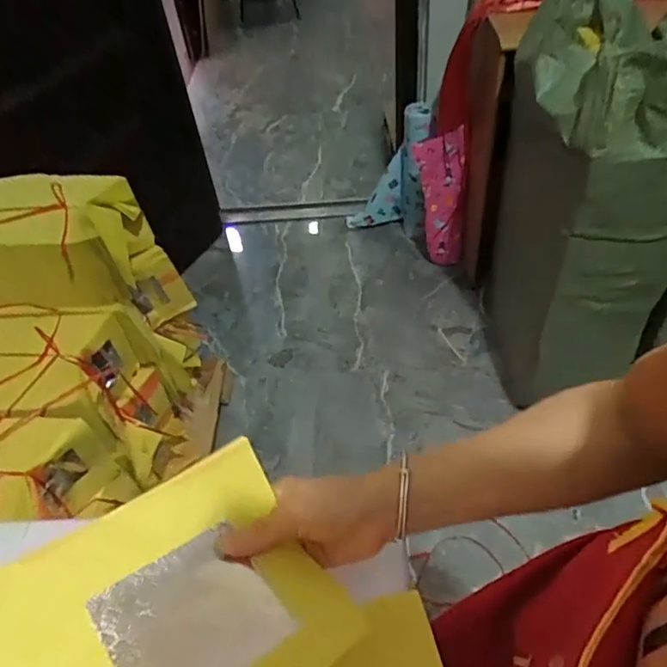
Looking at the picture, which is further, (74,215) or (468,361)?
(468,361)

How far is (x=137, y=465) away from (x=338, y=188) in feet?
5.26

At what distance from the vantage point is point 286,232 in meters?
2.37

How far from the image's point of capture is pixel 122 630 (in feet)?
1.08

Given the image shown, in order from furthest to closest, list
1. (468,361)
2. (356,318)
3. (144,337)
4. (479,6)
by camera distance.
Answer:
1. (356,318)
2. (468,361)
3. (479,6)
4. (144,337)

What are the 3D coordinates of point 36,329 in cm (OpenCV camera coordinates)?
(-57.8, -0.8, 107.9)

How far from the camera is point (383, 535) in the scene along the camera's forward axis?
1.212 feet

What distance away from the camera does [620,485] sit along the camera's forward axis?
36.3 centimetres

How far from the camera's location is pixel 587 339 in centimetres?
133.1

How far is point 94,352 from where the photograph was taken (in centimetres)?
106.5

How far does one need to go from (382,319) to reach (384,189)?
1.709 feet

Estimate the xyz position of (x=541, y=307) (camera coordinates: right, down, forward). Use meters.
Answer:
(0.641, -0.081, 1.711)

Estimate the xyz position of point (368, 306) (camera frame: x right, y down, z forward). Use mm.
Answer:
(123, -96, 1965)

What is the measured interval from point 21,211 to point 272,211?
134.1cm

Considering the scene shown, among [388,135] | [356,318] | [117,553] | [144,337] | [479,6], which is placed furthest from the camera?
[388,135]

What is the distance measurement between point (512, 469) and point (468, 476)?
2.9 cm

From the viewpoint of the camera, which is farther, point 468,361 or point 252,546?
point 468,361

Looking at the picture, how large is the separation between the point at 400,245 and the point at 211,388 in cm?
104.1

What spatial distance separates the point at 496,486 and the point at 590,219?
0.82 metres

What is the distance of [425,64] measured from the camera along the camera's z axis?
1.74 metres

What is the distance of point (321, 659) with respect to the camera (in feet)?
1.09

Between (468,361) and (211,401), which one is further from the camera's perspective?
(468,361)

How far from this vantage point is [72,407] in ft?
3.06
